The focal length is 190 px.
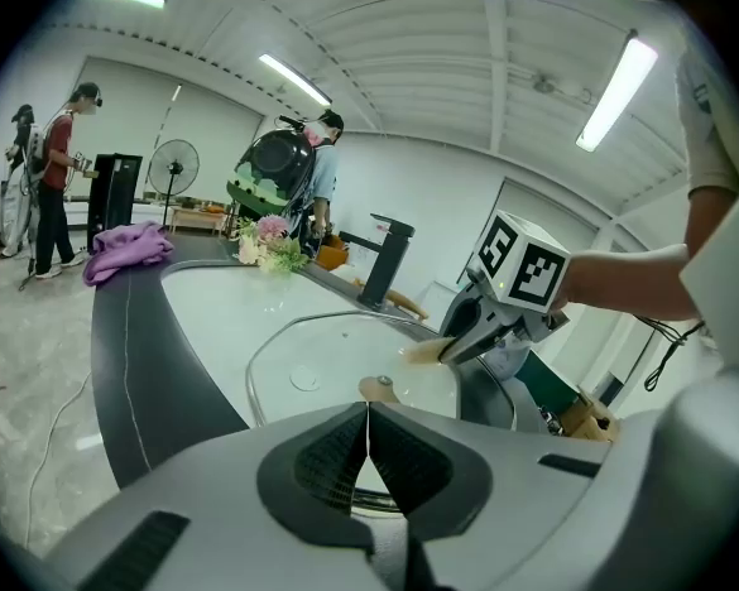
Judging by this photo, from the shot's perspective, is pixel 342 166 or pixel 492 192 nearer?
pixel 492 192

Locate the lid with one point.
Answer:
(320, 352)

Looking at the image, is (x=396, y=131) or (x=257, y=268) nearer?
(x=257, y=268)

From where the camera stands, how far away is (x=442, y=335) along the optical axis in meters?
0.256

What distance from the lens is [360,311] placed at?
367mm

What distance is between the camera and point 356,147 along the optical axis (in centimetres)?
306.9

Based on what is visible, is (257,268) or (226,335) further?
(257,268)

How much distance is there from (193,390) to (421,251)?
2.949 meters

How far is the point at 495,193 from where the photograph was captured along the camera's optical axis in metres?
2.298

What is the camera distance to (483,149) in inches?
83.21

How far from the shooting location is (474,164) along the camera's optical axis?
234.7 cm

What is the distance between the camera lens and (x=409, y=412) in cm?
8.8

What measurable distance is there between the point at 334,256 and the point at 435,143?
2.481 metres

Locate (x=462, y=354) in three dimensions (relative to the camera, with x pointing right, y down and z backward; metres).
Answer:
(0.116, 0.072, -0.216)

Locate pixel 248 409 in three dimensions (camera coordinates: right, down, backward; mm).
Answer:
(-97, 91, -122)

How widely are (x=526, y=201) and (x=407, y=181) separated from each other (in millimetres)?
1802

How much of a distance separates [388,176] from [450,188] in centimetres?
102.0

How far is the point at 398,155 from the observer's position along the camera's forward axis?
2786 mm
